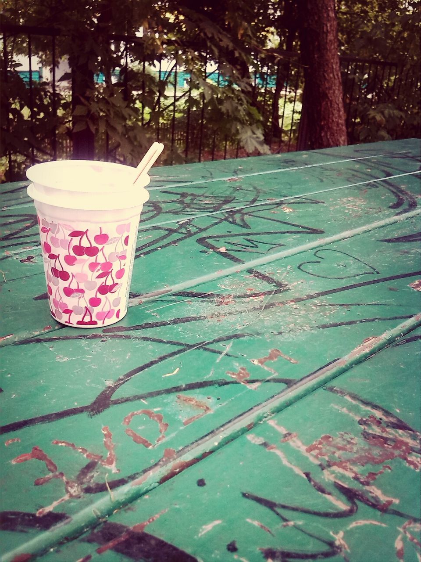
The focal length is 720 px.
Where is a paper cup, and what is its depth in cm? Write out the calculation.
Pixel: (87, 236)
Endpoints: (82, 160), (91, 326)
Apparent size = √((91 − 82)² + (326 − 160)²) = 166 px
Real size ≈ 10.0 cm
Depth = focal length × real size ÷ apparent size = 720 × 10.0 ÷ 166 = 43.4 cm
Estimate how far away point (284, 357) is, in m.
0.415
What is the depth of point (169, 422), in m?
0.360
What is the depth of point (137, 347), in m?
0.417
